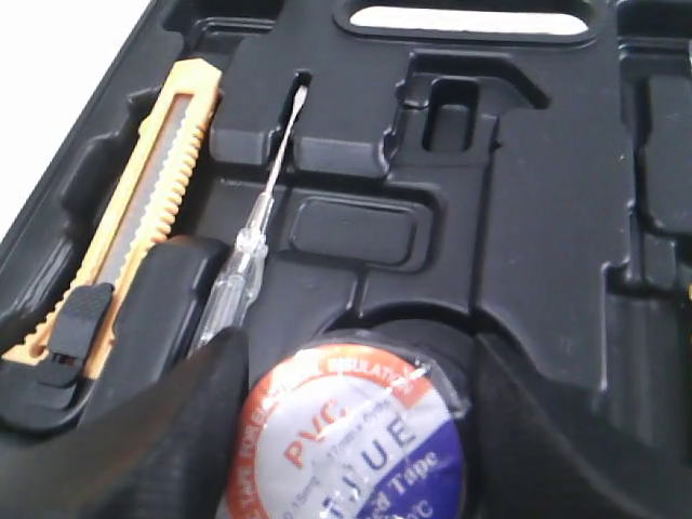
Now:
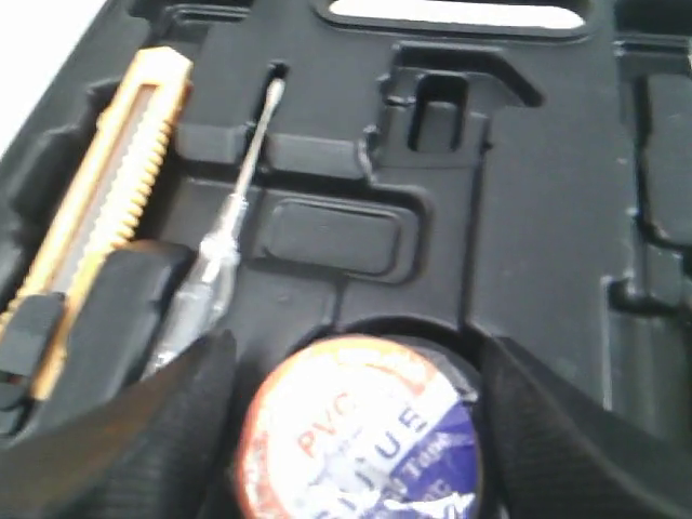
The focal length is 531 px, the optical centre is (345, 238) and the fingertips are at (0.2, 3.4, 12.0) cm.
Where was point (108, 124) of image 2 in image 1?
[148, 131]
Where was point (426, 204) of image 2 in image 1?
[440, 200]
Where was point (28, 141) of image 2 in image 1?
[75, 146]
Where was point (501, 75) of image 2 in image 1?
[510, 79]
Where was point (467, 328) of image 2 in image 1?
[477, 310]
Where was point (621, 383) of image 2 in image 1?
[617, 359]
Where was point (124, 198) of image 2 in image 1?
[163, 197]
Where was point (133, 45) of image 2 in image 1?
[169, 58]
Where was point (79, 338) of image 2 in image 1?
[125, 324]
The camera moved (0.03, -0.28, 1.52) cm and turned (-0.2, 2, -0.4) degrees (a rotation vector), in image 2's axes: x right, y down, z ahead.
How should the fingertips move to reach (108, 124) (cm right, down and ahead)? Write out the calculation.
In image 1: (148, 131)
Lens distortion: small
Without the rotation = (148, 131) rotated by (0.2, -2, 0.4) degrees = (127, 126)
Parallax in x = 127 − 108 = 19 px
Pixels from centre = 127 − 345 = -218 px
Depth = (focal length × move right − pixels from centre × move ahead) / parallax = (531 × 0.03 − (-218) × 1.52) / 19 = (15.93 − (-331.36)) / 19 = 347.29 / 19 = 18.3 cm
Right of the camera = (x − centre x) × depth / focal length = (108 − 345) × 18.3 / 531 = -8.2 cm
Down from the camera = (y − centre y) × depth / focal length = (124 − 238) × 18.3 / 531 = -3.9 cm
From the fingertips = (right, down, depth) − fingertips = (-8.2, -3.9, 18.3) − (0.2, 3.4, 12.0) = (-8.4, -7.3, 6.3) cm
Between the fingers? no
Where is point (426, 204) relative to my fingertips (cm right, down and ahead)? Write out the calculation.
In image 1: (440, 200)
Lens distortion: small
Without the rotation = (440, 200) rotated by (0.2, -2, 0.4) degrees = (421, 199)
Parallax in x = 421 − 426 = -5 px, too small to triangulate
Estimated depth ≈ 16.8 cm
Right of the camera = (x − centre x) × depth / focal length = (426 − 345) × 16.8 / 531 = 2.6 cm
Down from the camera = (y − centre y) × depth / focal length = (204 − 238) × 16.8 / 531 = -1.1 cm
From the fingertips = (right, down, depth) − fingertips = (2.6, -1.1, 16.8) − (0.2, 3.4, 12.0) = (2.4, -4.5, 4.8) cm
Between the fingers? no
